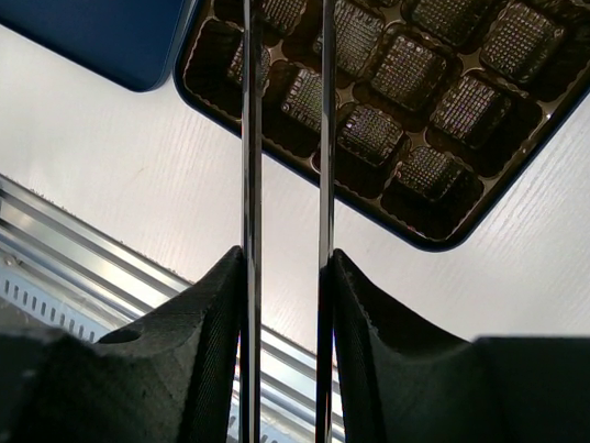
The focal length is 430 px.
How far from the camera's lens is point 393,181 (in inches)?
10.42

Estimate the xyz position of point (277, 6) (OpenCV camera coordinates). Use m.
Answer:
(-0.010, -0.128, 0.250)

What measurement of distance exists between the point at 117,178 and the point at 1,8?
149 millimetres

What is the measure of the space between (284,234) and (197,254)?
0.253 feet

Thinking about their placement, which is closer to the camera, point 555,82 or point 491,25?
point 555,82

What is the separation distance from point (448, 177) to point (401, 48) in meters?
0.081

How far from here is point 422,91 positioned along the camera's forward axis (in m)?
0.247

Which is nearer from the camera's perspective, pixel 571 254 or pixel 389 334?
pixel 389 334

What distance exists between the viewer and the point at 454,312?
299mm

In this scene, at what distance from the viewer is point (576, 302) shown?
0.895ft

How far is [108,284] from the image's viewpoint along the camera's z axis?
384mm

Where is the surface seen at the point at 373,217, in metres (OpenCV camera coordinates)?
(0.042, -0.002, 0.231)

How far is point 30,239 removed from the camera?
39.1 centimetres

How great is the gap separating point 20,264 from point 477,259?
1.311 feet

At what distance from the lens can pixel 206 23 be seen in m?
0.221

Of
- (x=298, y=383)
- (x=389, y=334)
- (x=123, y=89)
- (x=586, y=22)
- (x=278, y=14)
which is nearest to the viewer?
(x=389, y=334)

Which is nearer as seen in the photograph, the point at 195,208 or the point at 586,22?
the point at 586,22

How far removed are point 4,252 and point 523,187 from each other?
440mm

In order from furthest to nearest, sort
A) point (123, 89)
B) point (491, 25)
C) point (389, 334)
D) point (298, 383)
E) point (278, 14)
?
1. point (298, 383)
2. point (123, 89)
3. point (278, 14)
4. point (491, 25)
5. point (389, 334)

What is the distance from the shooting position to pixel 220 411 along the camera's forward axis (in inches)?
3.83

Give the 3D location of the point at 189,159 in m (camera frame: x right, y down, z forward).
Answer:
(-0.077, -0.045, 0.314)

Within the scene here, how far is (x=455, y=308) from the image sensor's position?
298 millimetres

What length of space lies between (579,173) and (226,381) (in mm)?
238
